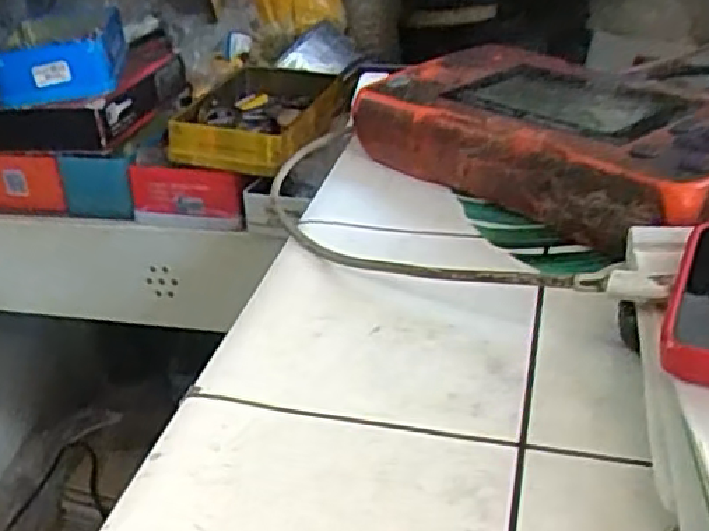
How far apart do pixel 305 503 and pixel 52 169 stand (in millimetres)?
564

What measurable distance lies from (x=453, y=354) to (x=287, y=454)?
69mm

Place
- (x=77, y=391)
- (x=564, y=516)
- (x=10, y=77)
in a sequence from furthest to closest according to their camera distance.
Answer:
(x=77, y=391) > (x=10, y=77) > (x=564, y=516)

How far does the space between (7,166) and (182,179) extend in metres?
0.180

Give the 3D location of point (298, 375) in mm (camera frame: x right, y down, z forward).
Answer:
(-19, 36, 272)

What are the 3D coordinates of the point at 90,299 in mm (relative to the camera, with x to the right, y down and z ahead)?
(-242, 31, 737)

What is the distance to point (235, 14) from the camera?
0.875 meters

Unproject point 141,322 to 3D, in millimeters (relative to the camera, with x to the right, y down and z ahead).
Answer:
(-193, 52, 737)

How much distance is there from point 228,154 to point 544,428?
441mm

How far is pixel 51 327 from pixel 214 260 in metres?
0.400

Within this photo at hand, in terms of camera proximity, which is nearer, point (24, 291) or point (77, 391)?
point (24, 291)

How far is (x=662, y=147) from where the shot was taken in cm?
32.6

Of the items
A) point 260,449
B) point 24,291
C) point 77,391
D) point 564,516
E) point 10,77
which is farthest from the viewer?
point 77,391

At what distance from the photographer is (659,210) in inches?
11.82

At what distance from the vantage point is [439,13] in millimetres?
951

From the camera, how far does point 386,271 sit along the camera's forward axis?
1.024ft

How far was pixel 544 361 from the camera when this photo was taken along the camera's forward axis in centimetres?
27.3

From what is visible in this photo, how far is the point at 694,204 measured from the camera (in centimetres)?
29.7

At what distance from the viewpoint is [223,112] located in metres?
0.699

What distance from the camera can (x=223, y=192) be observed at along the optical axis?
666 mm

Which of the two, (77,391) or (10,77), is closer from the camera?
(10,77)

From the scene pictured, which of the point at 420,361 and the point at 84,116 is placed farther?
the point at 84,116

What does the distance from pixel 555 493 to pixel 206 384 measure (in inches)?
4.45
